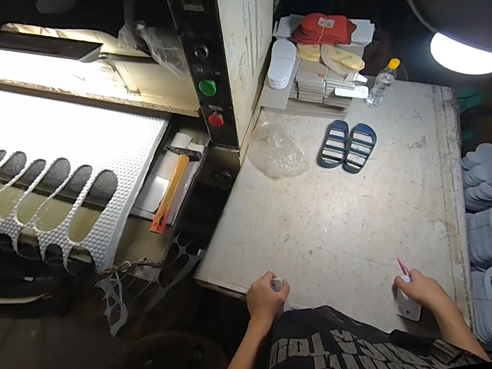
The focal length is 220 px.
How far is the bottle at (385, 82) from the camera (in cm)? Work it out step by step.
Edge pixels: (397, 58), (368, 106)
True span ≈ 21.5 cm
Apparent span = √((397 - 368)² + (106 - 58)²) = 56 px
Depth = focal length × true span / apparent span = 220 × 21.5 / 56 = 84.5 cm
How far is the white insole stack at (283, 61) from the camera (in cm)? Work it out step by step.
Edge pixels: (286, 39), (277, 89)
True span ≈ 17.8 cm
Apparent span = √((286 - 277)² + (89 - 39)²) = 51 px
Depth = focal length × true span / apparent span = 220 × 17.8 / 51 = 76.8 cm
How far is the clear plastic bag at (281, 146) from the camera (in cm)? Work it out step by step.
Edge pixels: (262, 118), (306, 170)
True span ≈ 25.3 cm
Apparent span = √((306 - 262)² + (170 - 118)²) = 68 px
Depth = focal length × true span / apparent span = 220 × 25.3 / 68 = 81.9 cm
